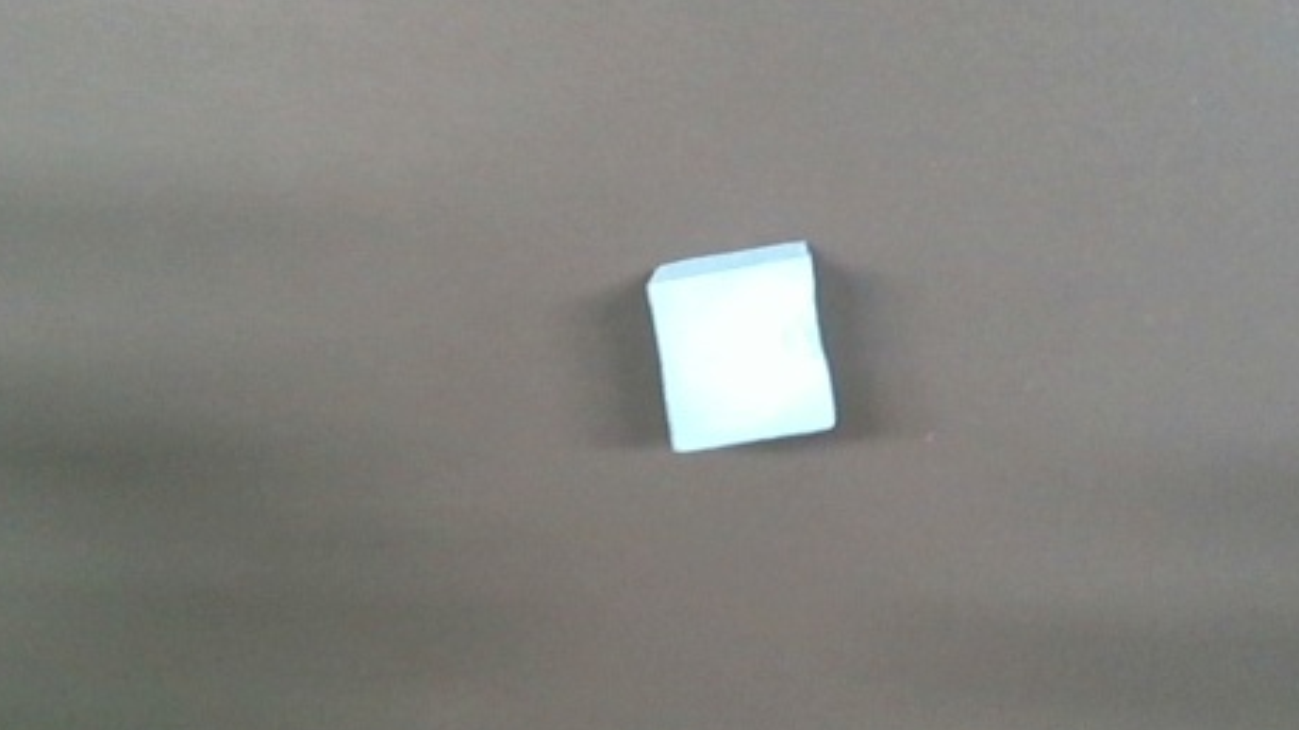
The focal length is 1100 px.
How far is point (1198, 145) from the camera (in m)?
0.417
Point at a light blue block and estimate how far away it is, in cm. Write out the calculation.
Pixel: (748, 377)
Edges: (661, 360), (820, 335)
Size in the image = √((820 - 661)² + (360 - 335)²) = 161 px
True size ≈ 5.6 cm
Distance = focal length · true size / size in the image = 1100 · 5.6 / 161 = 38.3 cm
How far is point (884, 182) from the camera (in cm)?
42.5
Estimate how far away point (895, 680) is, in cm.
47.4
